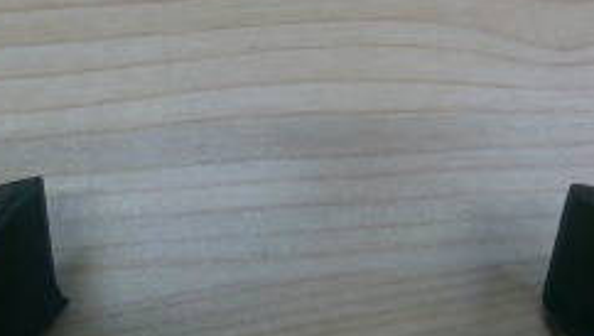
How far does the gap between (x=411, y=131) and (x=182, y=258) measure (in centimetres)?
5.5

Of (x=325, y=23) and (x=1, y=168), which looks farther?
(x=325, y=23)

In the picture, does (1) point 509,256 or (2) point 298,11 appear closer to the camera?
(1) point 509,256

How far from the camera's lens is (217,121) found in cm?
11.4

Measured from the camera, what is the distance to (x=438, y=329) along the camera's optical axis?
97 millimetres

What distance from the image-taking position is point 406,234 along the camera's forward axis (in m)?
0.10

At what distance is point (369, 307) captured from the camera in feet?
0.32

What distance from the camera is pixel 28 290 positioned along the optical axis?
0.246 feet

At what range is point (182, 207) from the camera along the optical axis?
4.10 inches

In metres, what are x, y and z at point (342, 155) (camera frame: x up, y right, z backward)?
(0.002, 0.009, -0.112)

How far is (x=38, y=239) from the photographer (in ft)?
0.25

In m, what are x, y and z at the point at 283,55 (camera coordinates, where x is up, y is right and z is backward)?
(0.026, -0.003, -0.123)

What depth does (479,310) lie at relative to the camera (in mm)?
100

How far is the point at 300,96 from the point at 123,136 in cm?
3.9

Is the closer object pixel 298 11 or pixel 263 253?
pixel 263 253

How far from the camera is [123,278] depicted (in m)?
0.10

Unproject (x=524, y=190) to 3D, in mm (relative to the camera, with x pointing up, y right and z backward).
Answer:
(-5, 46, -112)

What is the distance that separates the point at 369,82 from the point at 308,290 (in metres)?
0.05

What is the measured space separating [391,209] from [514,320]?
30 mm

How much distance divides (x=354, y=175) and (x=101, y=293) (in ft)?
0.18
